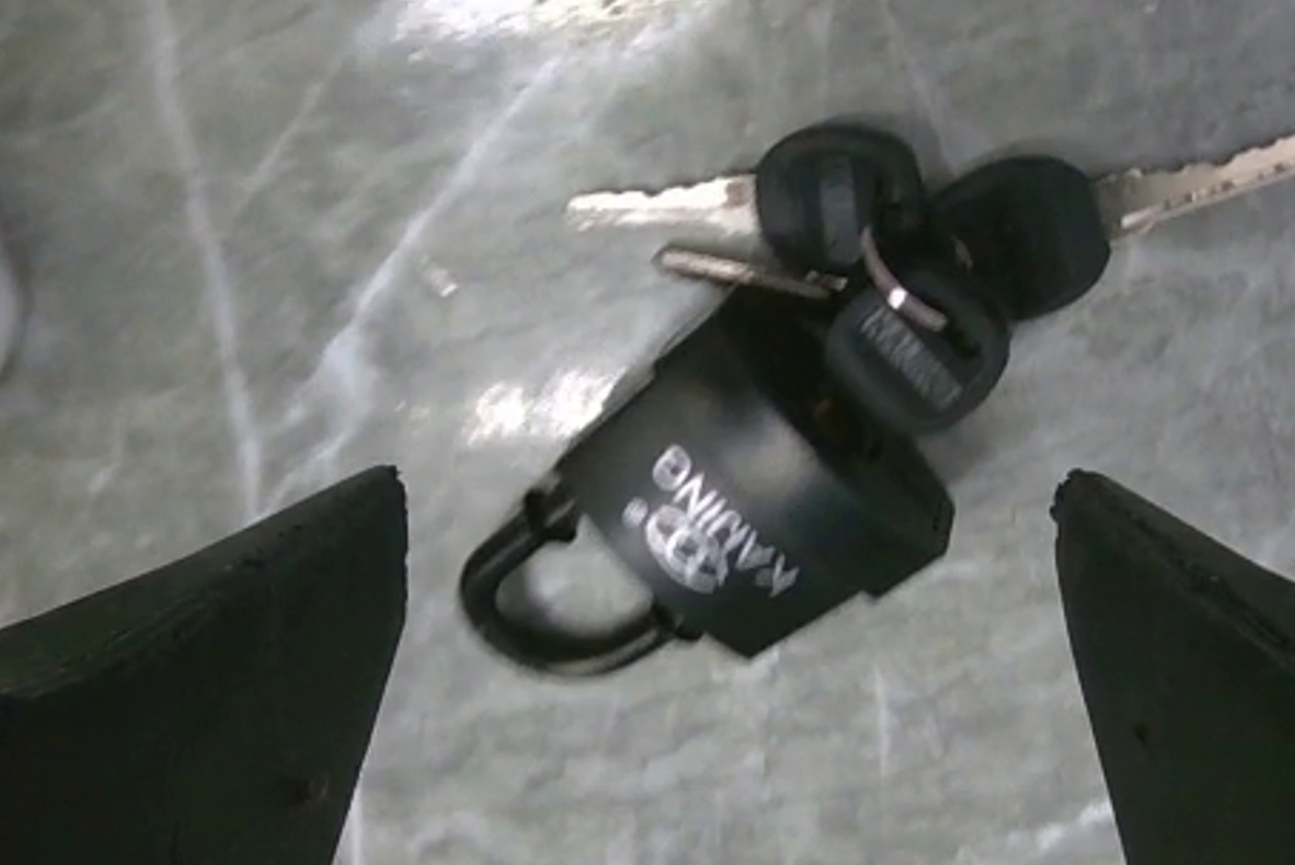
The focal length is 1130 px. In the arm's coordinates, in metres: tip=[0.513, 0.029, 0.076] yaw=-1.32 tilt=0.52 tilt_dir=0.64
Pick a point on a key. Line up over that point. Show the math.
Key: pixel (1039, 226)
Where the gripper would land: (788, 378)
Offset right in the image ≈ 0.038 m
Offset up in the image ≈ 0.023 m
Image right, in the arm's axes = (cos(yaw), sin(yaw)) = (cos(-1.32), sin(-1.32)) = (0.248, -0.969)
Image up, in the arm's axes = (-sin(yaw), cos(yaw)) = (0.969, 0.248)
Move = offset right × image right + offset up × image up = 0.038 × (0.248, -0.969) + 0.023 × (0.969, 0.248) = (0.032, -0.031) m
Target = tip + move = (0.513, 0.029) + (0.032, -0.031) = (0.545, -0.002) m
Distance to move = √(0.032² + (-0.031)²) = 0.045 m
Lined up before the move (within 0.02 m)? 0.045 ≥ 0.02, so no
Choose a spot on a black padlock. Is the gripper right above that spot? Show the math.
Black padlock: pixel (734, 481)
Where the gripper would land: (788, 378)
Offset right in the image ≈ -0.009 m
Offset up in the image ≈ -0.017 m
Image right, in the arm's axes = (cos(yaw), sin(yaw)) = (cos(-1.32), sin(-1.32)) = (0.248, -0.969)
Image up, in the arm's axes = (-sin(yaw), cos(yaw)) = (0.969, 0.248)
Move = offset right × image right + offset up × image up = -0.009 × (0.248, -0.969) + (-0.017) × (0.969, 0.248) = (-0.019, 0.005) m
Target = tip + move = (0.513, 0.029) + (-0.019, 0.005) = (0.494, 0.034) m
Distance to move = √((-0.019)² + 0.005²) = 0.01965 m
Lined up (within 0.02 m)? 0.01965 < 0.02, so yes
